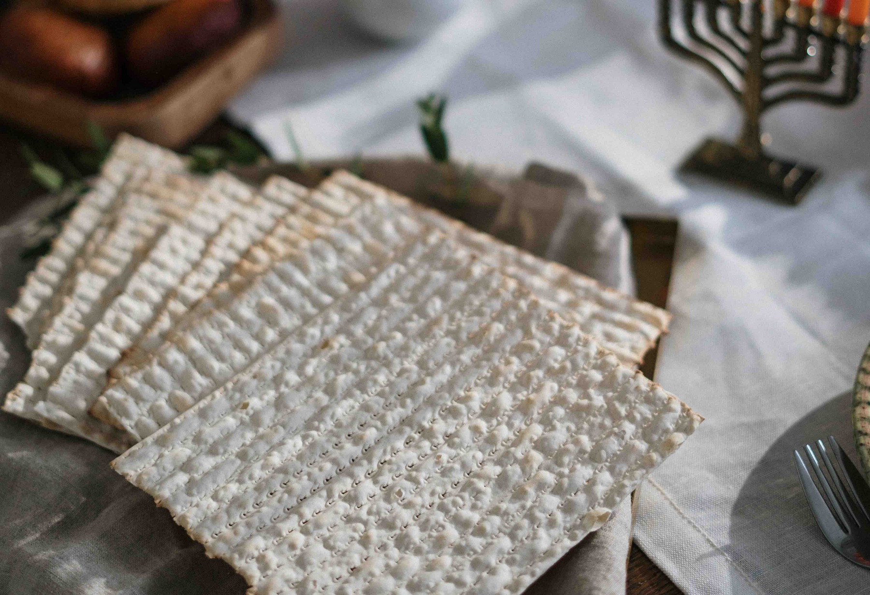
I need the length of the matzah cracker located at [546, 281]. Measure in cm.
17.5
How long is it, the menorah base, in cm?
7.5
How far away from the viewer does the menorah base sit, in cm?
71.2
